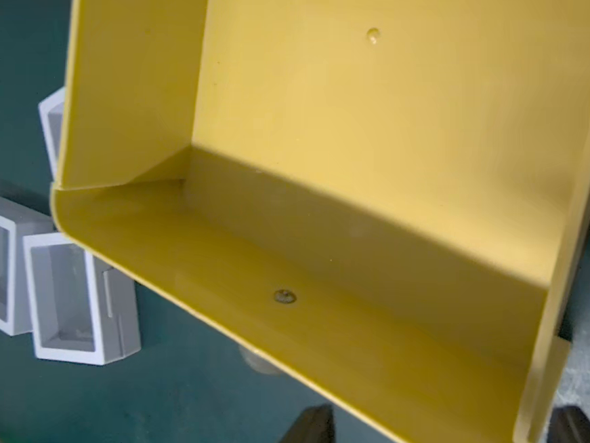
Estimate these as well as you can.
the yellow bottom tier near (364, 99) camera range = 6.9 inches
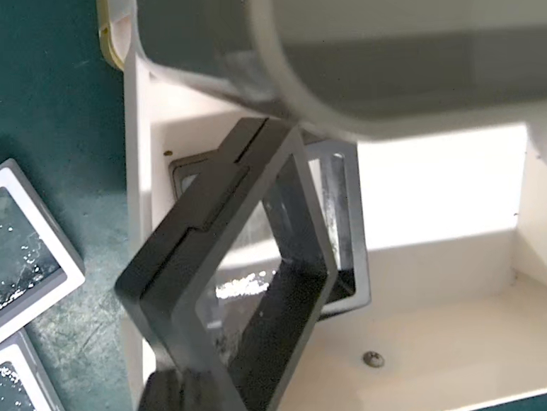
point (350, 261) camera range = 8.3 inches
